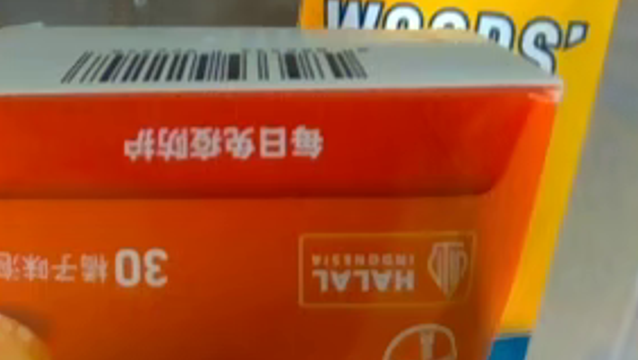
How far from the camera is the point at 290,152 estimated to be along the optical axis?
2.85 inches

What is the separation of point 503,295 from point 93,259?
43 millimetres

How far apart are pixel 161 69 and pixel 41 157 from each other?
0.02 meters

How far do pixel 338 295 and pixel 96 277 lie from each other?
0.081 ft

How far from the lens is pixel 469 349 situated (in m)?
0.08

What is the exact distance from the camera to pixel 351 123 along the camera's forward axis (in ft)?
0.24

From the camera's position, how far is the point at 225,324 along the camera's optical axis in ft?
0.25

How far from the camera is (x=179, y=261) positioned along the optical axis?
7.3 centimetres

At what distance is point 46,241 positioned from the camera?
0.07 m

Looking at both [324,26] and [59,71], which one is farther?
[324,26]

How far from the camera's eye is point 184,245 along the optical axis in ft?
0.24

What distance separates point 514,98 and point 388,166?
14 millimetres

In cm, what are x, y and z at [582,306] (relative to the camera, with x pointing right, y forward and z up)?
(6.8, 20.9, -3.3)

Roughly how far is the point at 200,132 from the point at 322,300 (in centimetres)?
2.1

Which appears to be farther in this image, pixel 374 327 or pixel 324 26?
pixel 324 26

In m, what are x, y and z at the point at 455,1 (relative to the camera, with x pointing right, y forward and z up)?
(0.024, 0.138, 0.033)

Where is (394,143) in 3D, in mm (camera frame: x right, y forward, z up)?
(7, 73, 4)

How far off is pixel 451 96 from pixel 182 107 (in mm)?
26

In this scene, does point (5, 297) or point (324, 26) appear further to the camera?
point (324, 26)

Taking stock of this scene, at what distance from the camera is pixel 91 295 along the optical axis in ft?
0.24

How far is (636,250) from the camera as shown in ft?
0.67
